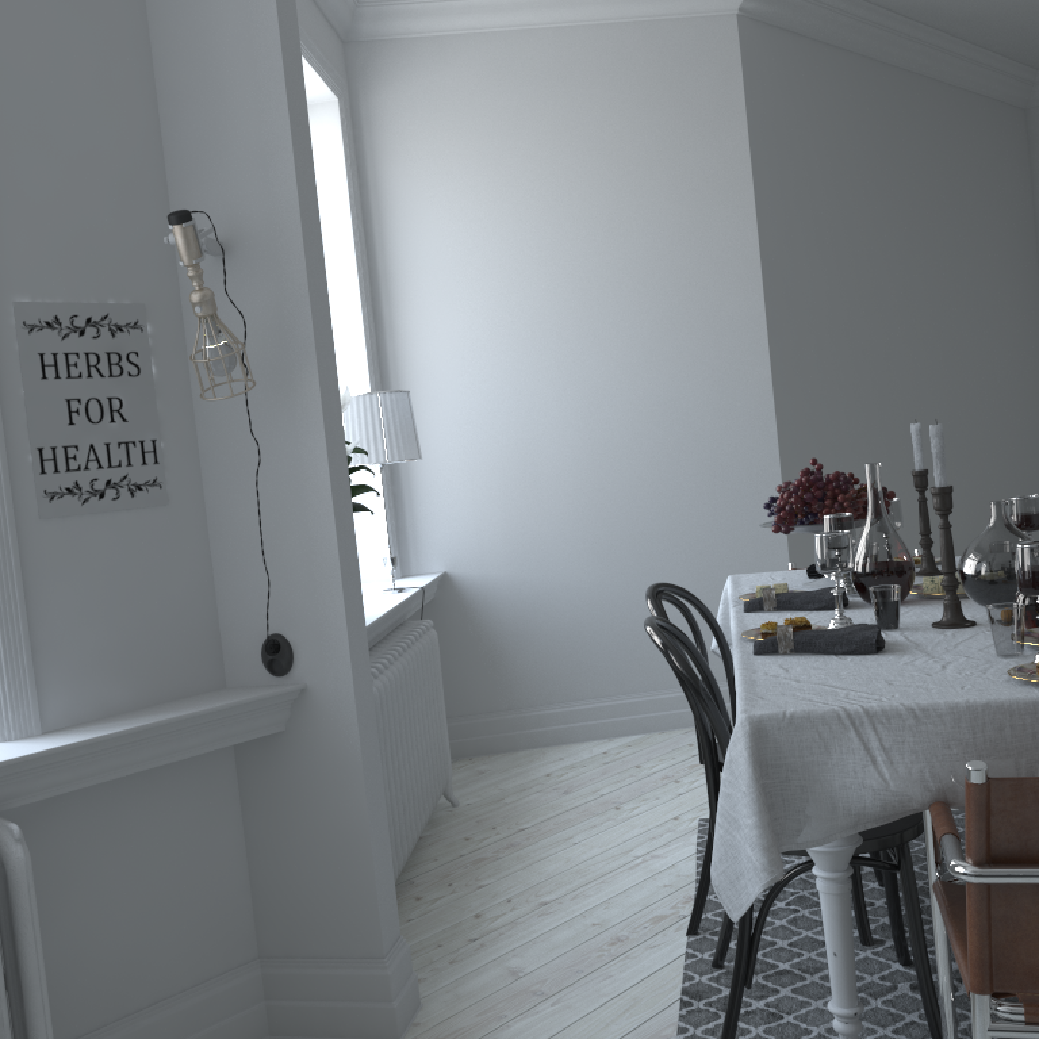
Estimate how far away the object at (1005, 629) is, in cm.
218.9
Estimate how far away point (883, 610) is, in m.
2.564
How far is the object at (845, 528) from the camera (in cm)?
321.0
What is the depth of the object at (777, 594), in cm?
325.9
